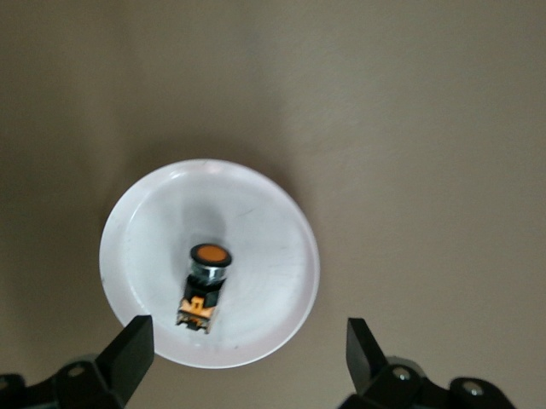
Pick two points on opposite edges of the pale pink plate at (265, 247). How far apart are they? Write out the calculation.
Physical span ≈ 18.7 cm
Opposite edges: (127, 191), (293, 335)
Span in the image = √((293 − 127)² + (335 − 191)²) = 220 px
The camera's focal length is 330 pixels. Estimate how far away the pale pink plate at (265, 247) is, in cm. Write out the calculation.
Depth = focal length × physical span ÷ span in the image = 330 × 18.7 ÷ 220 = 28.1 cm
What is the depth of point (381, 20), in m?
0.255
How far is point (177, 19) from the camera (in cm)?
25.9
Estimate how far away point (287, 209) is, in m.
0.275
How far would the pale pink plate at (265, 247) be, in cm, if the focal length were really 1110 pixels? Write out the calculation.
Depth = focal length × physical span ÷ span in the image = 1110 × 18.7 ÷ 220 = 94.3 cm
